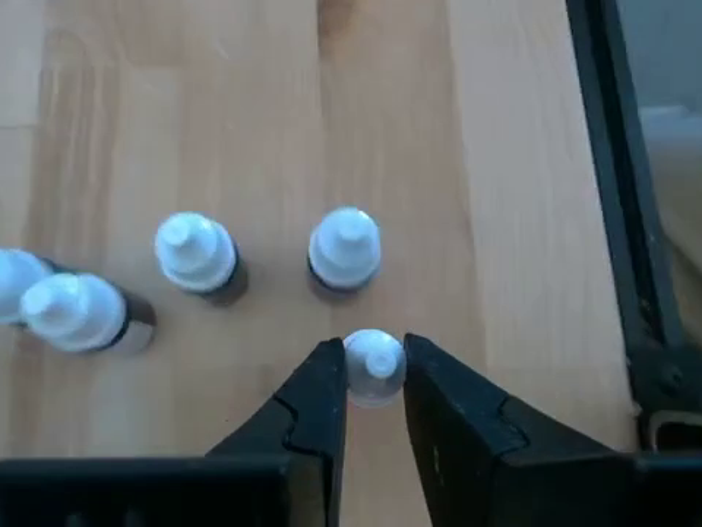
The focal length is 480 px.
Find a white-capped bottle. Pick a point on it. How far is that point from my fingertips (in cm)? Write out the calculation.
Where the fingertips would meet: pixel (369, 352), depth ≈ 11.0 cm
White-capped bottle: pixel (82, 314), depth ≈ 10.1 cm
Ahead = object depth − fingertip depth = 10.1 − 11.0 = -0.9 cm
Right of the fingertips ≈ -6.2 cm
Down from the fingertips ≈ -1.0 cm
Total distance = √(ahead² + right² + down²) = √((-0.9)² + (-6.2)² + (-1.0)²) = 6.3 cm
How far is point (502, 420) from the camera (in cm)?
6.7
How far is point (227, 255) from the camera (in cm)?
11.4
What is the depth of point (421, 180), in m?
0.15
